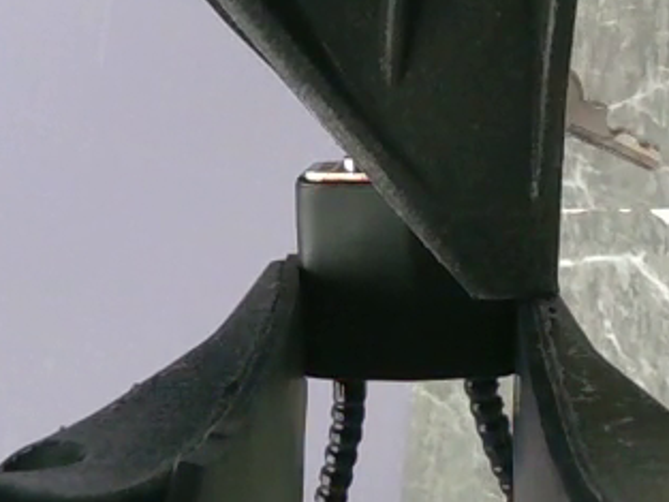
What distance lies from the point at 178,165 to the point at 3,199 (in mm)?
128

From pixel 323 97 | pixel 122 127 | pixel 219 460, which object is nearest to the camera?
pixel 219 460

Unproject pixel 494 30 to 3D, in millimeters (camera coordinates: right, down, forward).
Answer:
(22, -30, 122)

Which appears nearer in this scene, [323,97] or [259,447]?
[259,447]

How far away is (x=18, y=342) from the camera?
70.0cm

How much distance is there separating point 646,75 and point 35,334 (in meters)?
0.47

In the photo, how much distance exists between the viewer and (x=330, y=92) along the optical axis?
123 mm

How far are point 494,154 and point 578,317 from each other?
1.818ft

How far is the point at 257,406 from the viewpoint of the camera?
0.09 metres

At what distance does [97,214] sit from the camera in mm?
719

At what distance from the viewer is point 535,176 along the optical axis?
0.412ft

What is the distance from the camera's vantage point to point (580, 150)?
2.188 feet

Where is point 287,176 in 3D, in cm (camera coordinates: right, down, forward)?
(-3.7, -6.3, 78.4)

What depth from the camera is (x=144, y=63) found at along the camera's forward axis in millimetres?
727

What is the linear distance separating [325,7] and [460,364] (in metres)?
0.06

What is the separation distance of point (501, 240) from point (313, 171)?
30mm

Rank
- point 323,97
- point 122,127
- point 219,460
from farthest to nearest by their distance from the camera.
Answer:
point 122,127
point 323,97
point 219,460

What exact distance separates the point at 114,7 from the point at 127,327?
24.3cm

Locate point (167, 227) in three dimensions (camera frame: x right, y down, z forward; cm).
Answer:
(-12.6, -2.0, 74.3)

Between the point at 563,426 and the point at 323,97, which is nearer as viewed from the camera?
the point at 563,426

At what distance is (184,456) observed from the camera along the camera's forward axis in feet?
0.25

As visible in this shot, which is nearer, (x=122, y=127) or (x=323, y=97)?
(x=323, y=97)

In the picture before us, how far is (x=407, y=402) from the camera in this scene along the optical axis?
841mm
